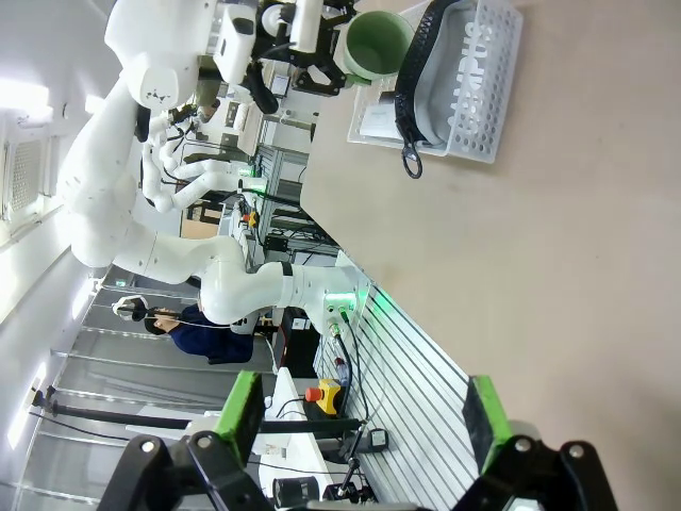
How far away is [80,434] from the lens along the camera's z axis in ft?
8.003

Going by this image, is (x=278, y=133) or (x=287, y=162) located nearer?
(x=287, y=162)

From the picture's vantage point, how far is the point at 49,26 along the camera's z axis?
1.774 m

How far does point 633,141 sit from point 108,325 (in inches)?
169.45

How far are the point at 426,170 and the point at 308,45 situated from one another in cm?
25.4

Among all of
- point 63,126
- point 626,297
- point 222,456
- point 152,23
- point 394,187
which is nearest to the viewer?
point 222,456

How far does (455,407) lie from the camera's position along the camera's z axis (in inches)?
23.25

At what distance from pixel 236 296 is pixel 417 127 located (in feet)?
2.155

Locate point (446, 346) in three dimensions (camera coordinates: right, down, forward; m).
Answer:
(0.127, 0.100, 0.445)

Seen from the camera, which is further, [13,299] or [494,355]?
[13,299]

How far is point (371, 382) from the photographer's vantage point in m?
0.873

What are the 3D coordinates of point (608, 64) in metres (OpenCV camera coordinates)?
(0.241, -0.179, 0.253)

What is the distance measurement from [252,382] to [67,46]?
11.195ft

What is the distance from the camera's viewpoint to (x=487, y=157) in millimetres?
393

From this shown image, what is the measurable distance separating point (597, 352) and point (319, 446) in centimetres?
87.8

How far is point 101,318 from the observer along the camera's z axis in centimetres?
351.6

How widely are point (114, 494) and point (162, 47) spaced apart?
444 millimetres

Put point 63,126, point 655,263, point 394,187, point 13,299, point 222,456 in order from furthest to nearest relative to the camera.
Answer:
point 63,126, point 13,299, point 394,187, point 655,263, point 222,456

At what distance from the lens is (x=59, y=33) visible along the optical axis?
6.355ft

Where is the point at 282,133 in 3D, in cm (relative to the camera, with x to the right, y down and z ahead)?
(-44.6, -98.3, 278.7)

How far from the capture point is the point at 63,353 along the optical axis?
2903 mm

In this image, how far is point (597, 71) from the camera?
0.873 feet

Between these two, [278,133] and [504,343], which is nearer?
[504,343]
